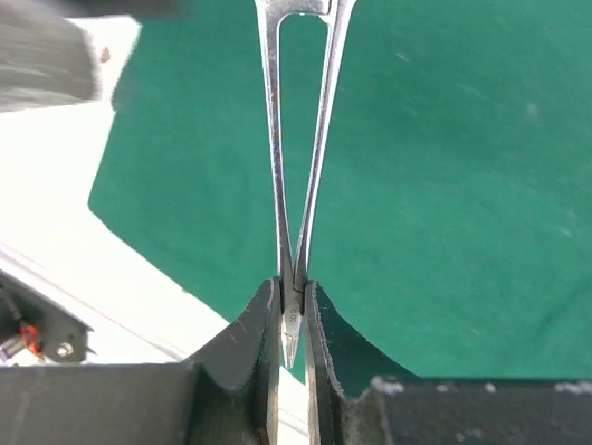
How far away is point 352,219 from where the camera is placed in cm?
27.2

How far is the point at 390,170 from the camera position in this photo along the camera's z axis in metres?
0.251

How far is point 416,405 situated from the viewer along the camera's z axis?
1.25 inches

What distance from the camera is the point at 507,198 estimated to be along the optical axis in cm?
23.2

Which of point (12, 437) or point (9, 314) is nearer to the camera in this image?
point (12, 437)

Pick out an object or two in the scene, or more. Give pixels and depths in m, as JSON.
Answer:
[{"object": "steel forceps", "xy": [299, 129], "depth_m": 0.263}]

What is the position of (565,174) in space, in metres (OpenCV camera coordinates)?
(0.135, -0.024, 0.218)

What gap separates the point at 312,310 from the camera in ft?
0.371

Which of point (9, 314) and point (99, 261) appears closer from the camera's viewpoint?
point (99, 261)

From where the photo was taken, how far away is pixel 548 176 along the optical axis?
0.221 metres

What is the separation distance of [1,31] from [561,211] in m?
0.240

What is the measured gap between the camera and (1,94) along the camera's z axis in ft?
0.275

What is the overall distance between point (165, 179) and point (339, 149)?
133 millimetres

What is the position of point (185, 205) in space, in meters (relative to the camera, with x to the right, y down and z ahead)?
(-0.079, -0.012, 0.318)

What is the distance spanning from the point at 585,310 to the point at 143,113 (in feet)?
0.979

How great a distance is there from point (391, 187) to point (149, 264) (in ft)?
0.697

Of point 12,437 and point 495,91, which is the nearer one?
point 12,437

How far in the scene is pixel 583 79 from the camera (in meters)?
0.201
